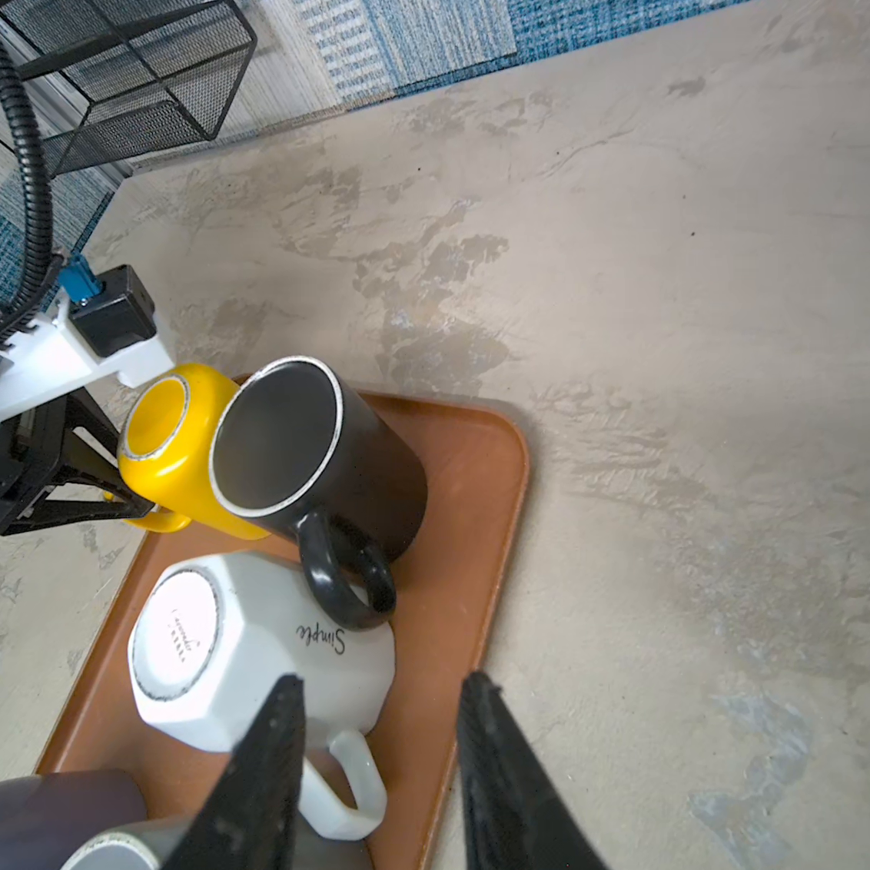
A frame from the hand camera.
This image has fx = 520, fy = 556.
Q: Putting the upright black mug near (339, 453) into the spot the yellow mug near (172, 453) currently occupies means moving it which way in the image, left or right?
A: Left.
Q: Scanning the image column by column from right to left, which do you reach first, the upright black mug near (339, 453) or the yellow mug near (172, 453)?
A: The upright black mug.
